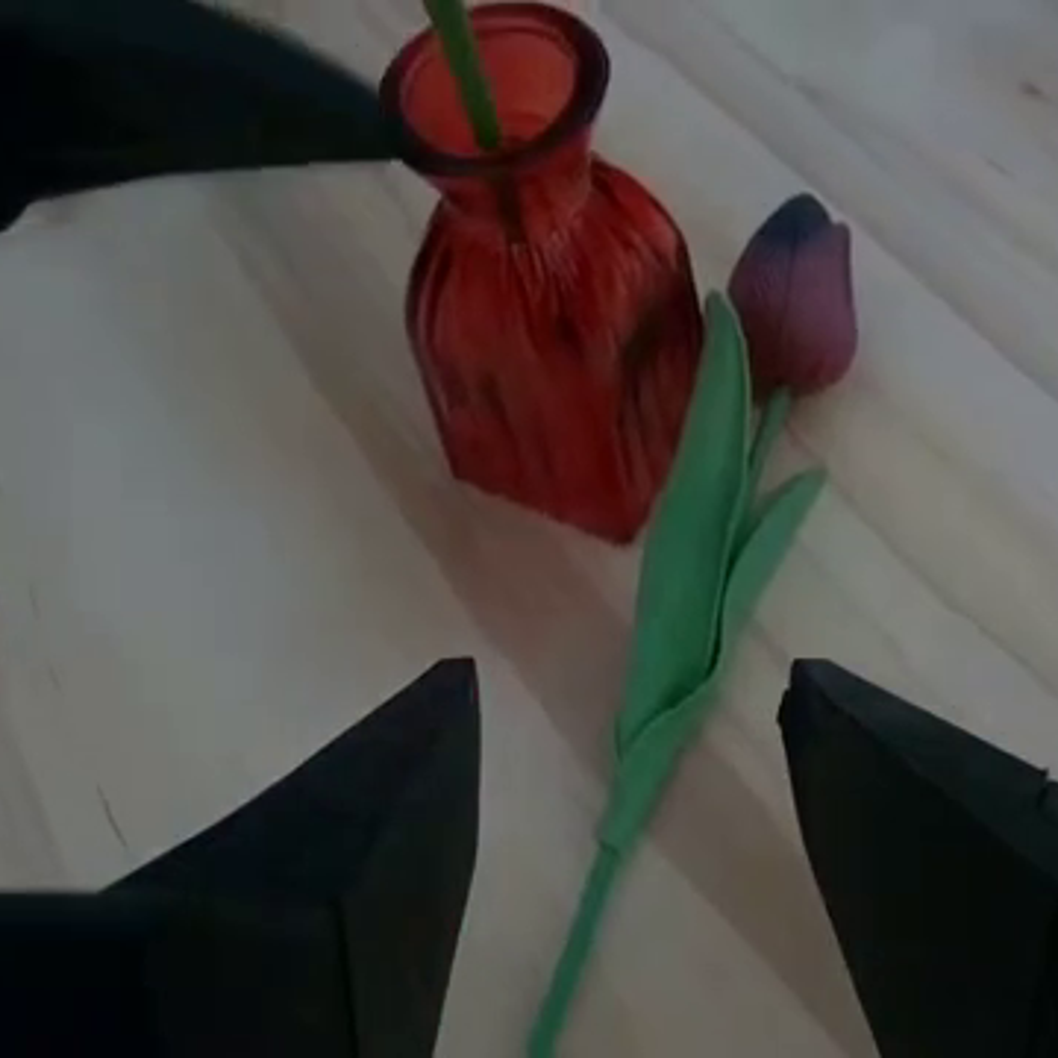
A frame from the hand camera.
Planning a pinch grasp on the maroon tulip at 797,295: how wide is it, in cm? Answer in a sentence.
The width of the maroon tulip at 797,295 is 2.9 cm.
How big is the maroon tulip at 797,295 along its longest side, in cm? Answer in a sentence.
Taking its longest dimension, the maroon tulip at 797,295 measures about 4.5 cm.
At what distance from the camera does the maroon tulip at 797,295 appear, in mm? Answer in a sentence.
The camera sees the maroon tulip at 797,295 at a depth of 219 mm.
